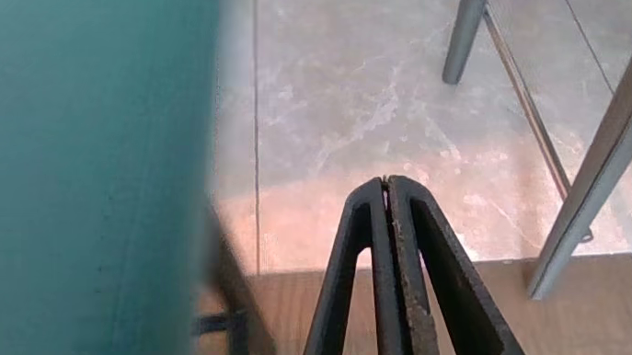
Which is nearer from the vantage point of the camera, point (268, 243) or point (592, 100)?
point (268, 243)

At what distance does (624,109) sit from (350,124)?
0.480m

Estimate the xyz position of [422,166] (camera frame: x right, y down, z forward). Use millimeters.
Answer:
(168, -16, 917)

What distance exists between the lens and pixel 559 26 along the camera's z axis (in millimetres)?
1142

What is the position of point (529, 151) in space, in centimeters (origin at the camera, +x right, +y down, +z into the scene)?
(34.5, -4.2, 94.1)

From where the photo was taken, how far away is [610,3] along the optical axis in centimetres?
119.5

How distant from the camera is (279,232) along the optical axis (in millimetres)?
834

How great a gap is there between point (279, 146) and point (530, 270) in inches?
16.35

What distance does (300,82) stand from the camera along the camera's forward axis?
1.022 metres

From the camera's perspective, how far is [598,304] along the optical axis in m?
0.777

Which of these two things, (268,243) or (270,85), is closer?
(268,243)

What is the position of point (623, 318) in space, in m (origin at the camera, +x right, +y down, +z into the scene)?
(0.414, 0.190, 0.766)

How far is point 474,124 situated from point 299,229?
0.352 meters

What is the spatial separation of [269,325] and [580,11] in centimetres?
88.9

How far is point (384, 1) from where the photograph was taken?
1167 mm

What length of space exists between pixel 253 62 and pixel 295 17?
145 mm

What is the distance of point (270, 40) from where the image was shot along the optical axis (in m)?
1.083

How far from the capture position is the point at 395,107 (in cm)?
99.1

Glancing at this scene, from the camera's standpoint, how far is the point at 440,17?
1.141 m

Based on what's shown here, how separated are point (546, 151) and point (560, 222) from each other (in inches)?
5.06
